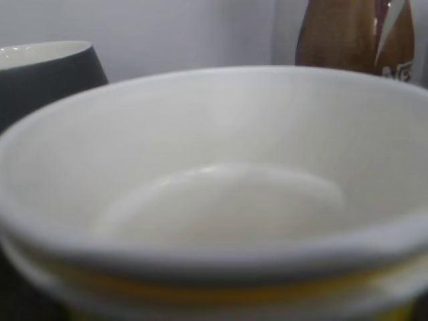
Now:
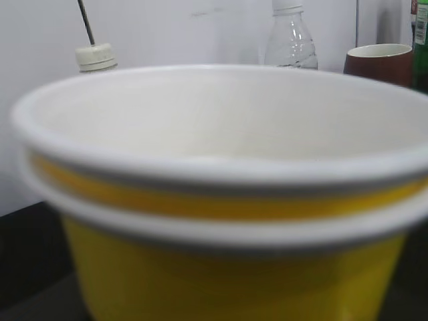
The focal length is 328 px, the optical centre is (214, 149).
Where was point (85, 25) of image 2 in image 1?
out of view
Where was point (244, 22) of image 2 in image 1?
out of view
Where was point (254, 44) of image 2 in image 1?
out of view
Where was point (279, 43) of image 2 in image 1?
out of view
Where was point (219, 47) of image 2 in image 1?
out of view
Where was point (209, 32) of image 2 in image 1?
out of view
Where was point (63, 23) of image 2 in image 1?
out of view
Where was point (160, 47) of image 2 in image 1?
out of view
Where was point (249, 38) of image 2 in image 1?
out of view
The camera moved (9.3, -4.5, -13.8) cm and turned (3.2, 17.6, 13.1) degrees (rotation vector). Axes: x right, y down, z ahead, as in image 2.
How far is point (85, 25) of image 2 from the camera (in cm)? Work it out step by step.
Same point in image 1: out of view, so can't triangulate
Estimated depth ≈ 34.5 cm
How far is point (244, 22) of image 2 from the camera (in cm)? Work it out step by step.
Same point in image 1: out of view, so can't triangulate
Estimated depth ≈ 43.9 cm
